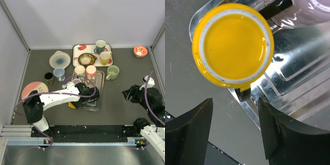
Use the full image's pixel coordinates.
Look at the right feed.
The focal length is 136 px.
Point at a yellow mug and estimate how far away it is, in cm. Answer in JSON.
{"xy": [233, 45], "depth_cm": 12.8}
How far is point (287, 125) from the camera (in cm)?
7.3
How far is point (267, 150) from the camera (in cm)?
10.3
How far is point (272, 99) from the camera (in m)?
0.251
